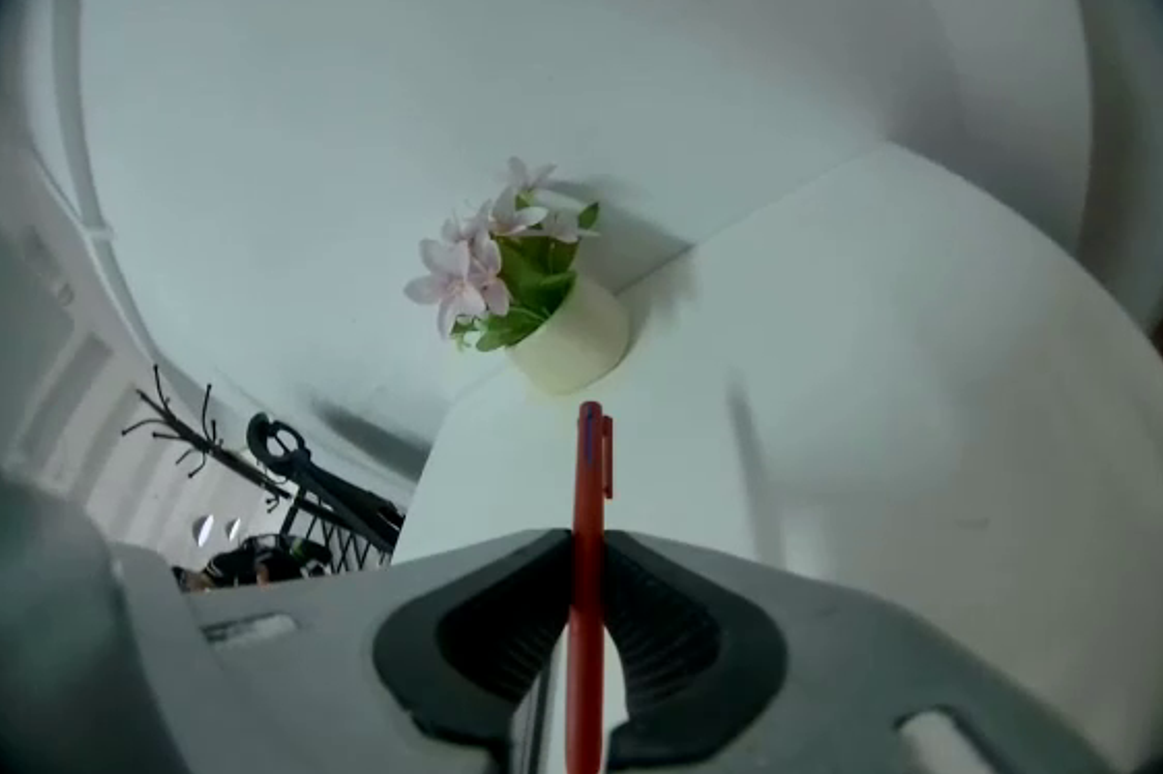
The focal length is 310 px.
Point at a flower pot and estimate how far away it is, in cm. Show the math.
Pixel: (559, 321)
Edges: (551, 318), (609, 371)
Size in pixels = √((609 - 551)² + (371 - 318)²) = 79 px
Real size ≈ 7.4 cm
Depth = focal length · real size / size in pixels = 310 · 7.4 / 79 = 29.0 cm
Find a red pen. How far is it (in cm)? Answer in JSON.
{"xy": [584, 586], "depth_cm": 9.7}
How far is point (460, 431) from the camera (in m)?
0.519
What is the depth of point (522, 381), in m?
0.441
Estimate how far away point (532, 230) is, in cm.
24.6
